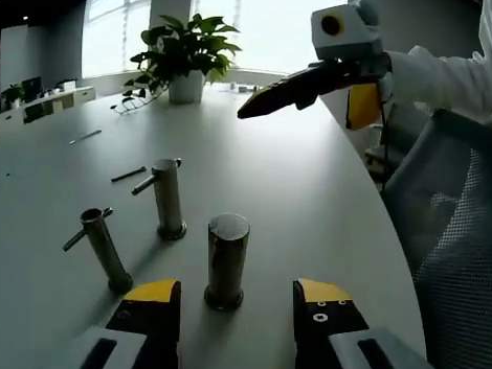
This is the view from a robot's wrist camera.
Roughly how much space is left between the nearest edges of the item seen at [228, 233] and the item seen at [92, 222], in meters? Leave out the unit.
0.051
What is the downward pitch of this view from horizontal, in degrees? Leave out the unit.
29
